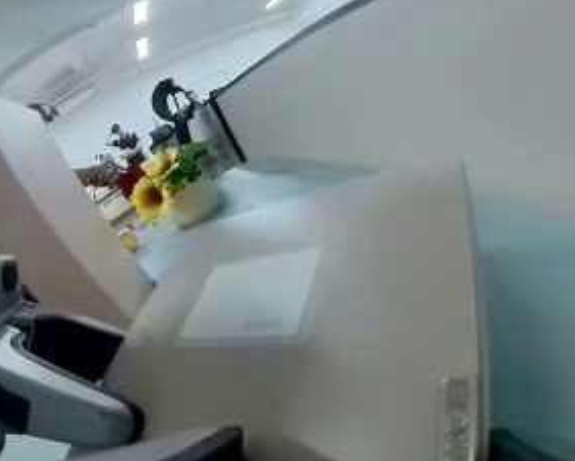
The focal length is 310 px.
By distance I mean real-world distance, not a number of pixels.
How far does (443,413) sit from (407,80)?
1.246 ft

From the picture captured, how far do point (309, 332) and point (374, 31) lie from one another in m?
0.39

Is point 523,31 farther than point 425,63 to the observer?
No

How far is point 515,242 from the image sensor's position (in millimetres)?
235

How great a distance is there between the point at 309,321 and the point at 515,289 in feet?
0.62

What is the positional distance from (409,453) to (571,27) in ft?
0.99

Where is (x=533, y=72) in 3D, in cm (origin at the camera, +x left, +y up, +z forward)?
(-20.3, 14.9, 20.2)

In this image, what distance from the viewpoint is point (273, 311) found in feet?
0.41

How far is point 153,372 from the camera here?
13.8 centimetres

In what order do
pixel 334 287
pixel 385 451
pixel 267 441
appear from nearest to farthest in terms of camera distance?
pixel 385 451 → pixel 267 441 → pixel 334 287

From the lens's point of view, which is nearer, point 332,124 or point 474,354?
point 474,354

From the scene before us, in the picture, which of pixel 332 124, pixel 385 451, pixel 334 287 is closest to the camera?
pixel 385 451

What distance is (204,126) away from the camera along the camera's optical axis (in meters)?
1.38

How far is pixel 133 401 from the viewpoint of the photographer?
13.2 cm

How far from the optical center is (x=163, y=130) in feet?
11.95

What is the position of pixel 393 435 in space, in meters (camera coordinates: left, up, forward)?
(-0.027, -0.056, 0.068)

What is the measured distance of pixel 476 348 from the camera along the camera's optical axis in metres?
0.07

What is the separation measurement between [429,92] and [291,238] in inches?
11.33

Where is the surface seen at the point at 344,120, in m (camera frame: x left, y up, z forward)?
(-0.092, 0.191, 0.514)

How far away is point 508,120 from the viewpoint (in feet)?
0.81

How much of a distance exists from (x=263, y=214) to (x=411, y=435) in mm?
145

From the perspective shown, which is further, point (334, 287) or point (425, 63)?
point (425, 63)

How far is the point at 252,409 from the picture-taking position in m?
0.10
